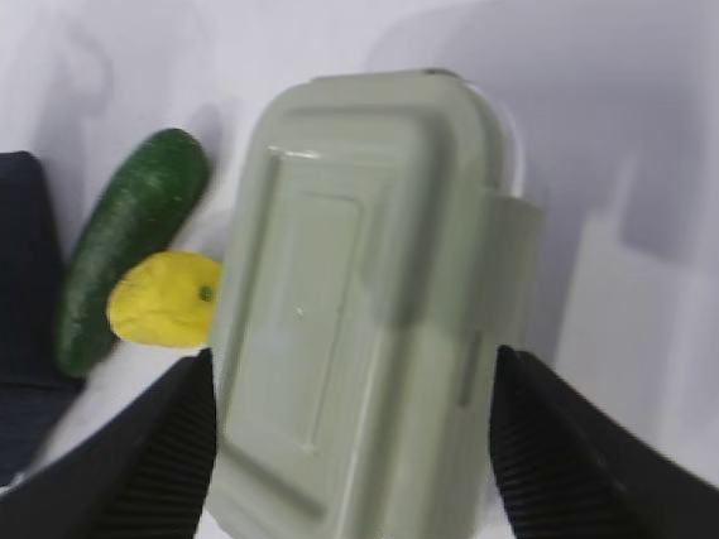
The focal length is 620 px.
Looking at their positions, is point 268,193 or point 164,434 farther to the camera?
point 268,193

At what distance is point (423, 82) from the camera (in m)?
0.162

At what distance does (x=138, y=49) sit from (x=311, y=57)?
185 mm

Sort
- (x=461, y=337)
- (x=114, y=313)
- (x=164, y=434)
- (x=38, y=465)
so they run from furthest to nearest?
(x=38, y=465)
(x=114, y=313)
(x=461, y=337)
(x=164, y=434)

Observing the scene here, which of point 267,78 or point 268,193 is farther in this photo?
point 267,78

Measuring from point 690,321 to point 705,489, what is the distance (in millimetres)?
97

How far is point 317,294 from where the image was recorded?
0.175 meters

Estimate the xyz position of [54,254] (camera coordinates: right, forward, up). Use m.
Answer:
(-0.215, 0.439, 0.011)

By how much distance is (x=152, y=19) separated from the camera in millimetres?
407

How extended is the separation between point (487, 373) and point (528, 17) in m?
0.128

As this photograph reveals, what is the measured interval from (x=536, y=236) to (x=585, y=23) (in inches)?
3.19

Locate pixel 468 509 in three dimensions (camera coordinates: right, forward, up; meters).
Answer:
(0.026, 0.153, -0.058)

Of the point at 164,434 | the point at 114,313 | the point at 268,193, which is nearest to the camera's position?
the point at 164,434

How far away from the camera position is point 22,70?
580 mm

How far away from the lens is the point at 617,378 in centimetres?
17.1

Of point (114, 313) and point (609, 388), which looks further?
point (114, 313)

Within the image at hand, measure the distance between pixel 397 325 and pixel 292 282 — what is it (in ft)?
0.140

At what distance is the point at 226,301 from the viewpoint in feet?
0.666

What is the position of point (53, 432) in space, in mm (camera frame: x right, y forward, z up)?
(-205, 421, -109)

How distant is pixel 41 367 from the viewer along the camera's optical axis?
376 mm

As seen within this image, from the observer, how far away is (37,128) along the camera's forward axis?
530 millimetres

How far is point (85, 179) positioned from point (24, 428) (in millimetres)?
172

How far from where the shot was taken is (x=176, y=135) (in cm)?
31.7
